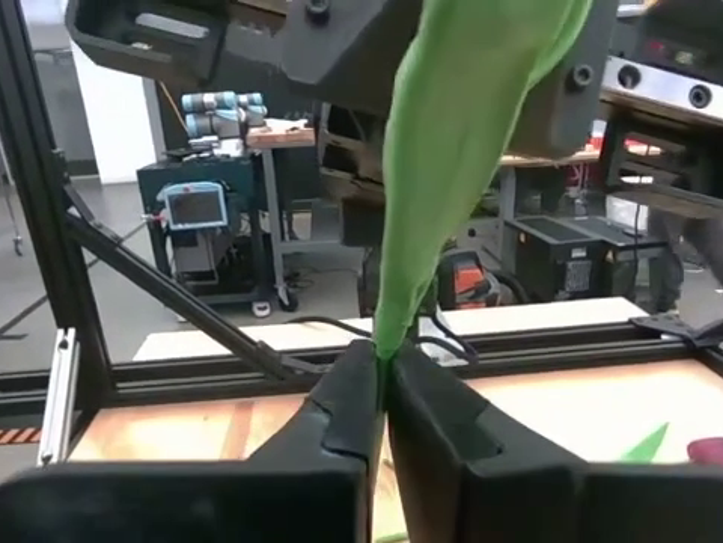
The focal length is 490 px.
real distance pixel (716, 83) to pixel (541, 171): 3318 mm.
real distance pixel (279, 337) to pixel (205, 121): 2162 mm.
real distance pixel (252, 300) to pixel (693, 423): 2432 mm.
